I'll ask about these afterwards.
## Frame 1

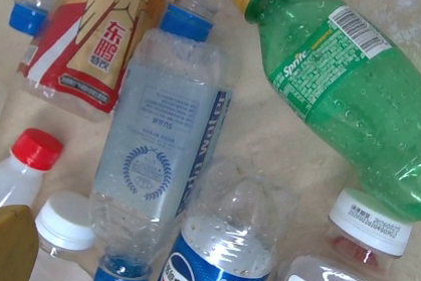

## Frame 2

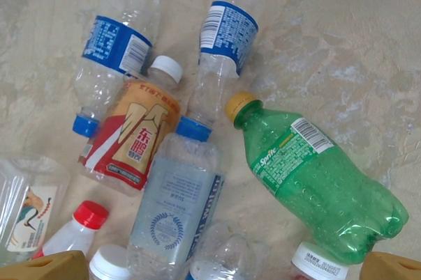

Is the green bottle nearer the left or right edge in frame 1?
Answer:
Right.
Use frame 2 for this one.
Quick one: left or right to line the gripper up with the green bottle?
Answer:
Right.
